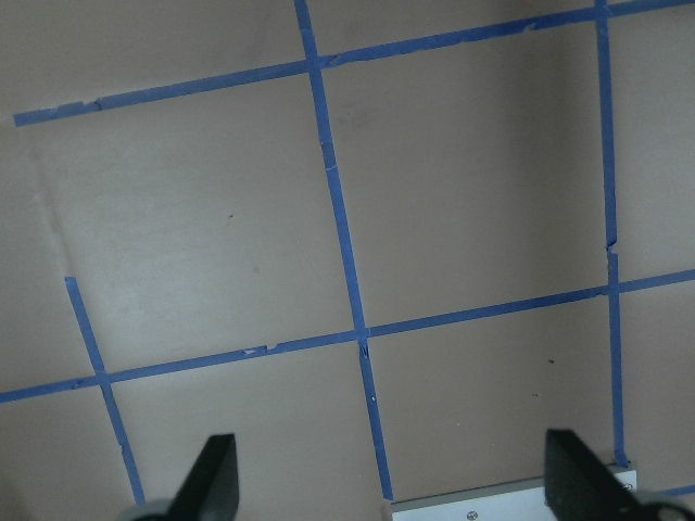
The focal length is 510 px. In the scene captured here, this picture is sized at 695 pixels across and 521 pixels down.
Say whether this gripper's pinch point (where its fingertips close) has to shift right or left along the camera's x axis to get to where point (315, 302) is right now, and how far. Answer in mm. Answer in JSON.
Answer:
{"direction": "left", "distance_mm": 43}

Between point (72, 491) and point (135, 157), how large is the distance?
1.124 feet

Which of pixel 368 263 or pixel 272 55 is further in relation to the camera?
pixel 368 263

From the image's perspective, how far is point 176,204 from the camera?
435 mm

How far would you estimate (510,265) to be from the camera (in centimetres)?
46.0

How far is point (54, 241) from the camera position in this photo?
0.440 m

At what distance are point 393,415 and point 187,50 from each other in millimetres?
375

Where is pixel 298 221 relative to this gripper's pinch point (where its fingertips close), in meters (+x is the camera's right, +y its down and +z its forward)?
(-0.057, -0.092, 0.283)

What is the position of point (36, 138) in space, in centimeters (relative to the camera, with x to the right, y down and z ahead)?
(-26.0, -10.2, 41.7)

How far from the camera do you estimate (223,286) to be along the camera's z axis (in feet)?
1.494

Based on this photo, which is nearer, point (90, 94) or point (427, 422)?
point (90, 94)

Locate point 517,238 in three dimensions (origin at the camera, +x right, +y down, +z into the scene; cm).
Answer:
(15.0, -2.0, 45.4)

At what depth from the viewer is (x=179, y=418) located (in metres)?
0.488

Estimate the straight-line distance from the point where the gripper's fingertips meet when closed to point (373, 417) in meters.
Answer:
0.348

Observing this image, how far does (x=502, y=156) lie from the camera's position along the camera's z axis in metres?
0.435

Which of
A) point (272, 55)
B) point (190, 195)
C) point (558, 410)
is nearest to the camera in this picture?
point (272, 55)

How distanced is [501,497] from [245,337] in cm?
30.4

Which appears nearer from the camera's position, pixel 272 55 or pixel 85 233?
pixel 272 55

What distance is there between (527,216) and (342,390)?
0.771 ft

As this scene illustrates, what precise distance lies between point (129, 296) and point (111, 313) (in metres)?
0.024

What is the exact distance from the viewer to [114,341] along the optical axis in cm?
46.5

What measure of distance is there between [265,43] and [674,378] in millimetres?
492

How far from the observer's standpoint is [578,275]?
46.4 centimetres

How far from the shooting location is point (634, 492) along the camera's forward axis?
527 millimetres

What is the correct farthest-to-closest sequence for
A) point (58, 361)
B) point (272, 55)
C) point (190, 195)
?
1. point (58, 361)
2. point (190, 195)
3. point (272, 55)

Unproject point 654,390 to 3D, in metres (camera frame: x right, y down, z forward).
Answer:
(0.301, 0.128, 0.497)

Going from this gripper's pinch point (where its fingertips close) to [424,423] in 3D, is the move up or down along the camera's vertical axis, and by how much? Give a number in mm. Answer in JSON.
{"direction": "down", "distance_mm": 103}
